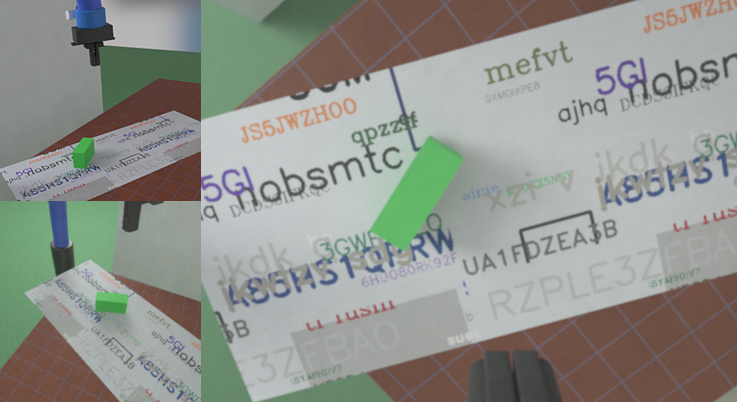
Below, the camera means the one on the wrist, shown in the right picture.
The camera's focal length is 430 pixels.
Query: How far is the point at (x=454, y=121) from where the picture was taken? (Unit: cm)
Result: 37.9 centimeters
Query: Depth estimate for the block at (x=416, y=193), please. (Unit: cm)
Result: 34.1 centimeters
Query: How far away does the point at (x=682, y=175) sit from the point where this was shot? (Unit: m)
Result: 0.394 meters
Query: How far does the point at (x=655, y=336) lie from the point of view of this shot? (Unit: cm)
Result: 42.4 centimeters
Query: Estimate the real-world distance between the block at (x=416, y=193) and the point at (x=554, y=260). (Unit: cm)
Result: 15.1 centimeters
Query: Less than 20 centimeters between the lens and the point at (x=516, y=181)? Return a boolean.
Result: false
